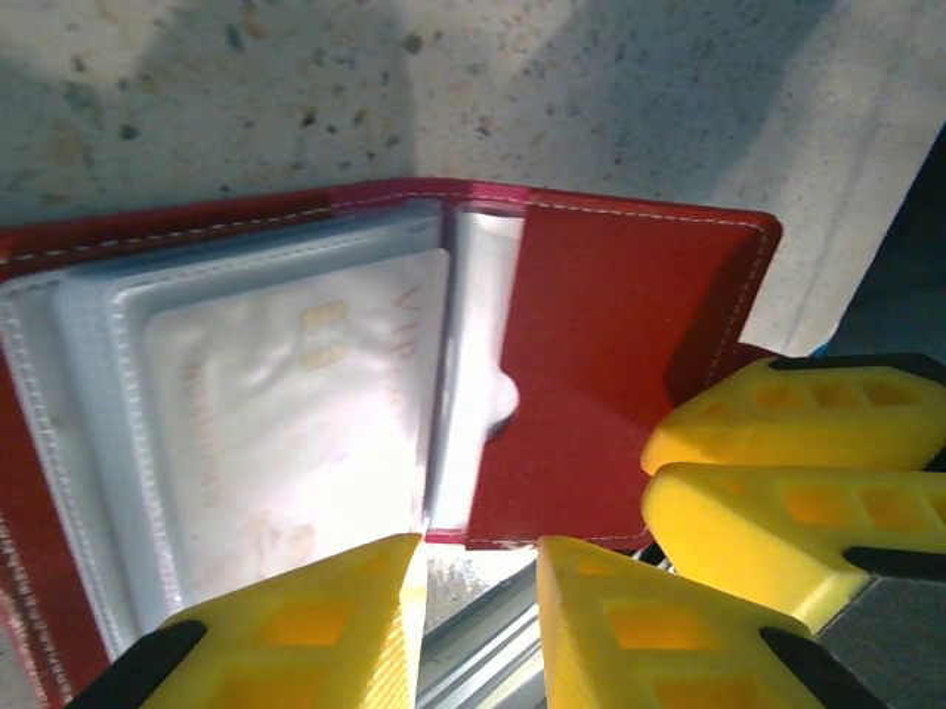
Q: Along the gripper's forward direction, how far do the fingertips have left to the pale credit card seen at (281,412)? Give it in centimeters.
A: 1.3 cm
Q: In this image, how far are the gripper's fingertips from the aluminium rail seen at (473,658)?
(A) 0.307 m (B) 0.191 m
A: B
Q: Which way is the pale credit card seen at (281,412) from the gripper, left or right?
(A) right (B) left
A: B
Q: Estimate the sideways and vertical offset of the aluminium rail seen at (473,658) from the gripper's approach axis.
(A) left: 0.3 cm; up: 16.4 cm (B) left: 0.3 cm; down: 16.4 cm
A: B
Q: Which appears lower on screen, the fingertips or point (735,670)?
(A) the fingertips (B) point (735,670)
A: B
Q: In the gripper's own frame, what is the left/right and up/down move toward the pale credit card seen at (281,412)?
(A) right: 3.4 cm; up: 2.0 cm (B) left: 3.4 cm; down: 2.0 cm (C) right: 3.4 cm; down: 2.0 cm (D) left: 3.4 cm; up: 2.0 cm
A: D
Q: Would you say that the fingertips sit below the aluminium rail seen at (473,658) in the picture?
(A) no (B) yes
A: A
